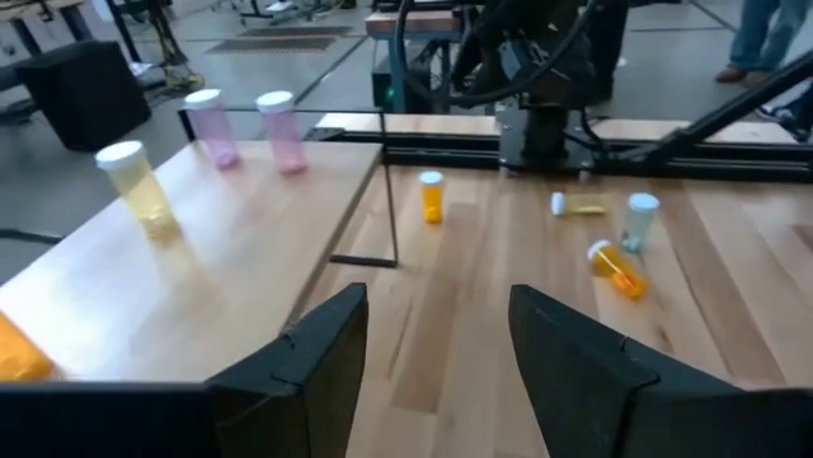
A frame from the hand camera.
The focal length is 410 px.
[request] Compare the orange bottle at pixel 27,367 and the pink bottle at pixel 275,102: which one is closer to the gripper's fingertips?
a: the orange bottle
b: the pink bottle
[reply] a
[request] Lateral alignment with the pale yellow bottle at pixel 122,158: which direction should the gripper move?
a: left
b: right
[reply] a
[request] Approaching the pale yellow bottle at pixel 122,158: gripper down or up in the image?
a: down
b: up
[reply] b
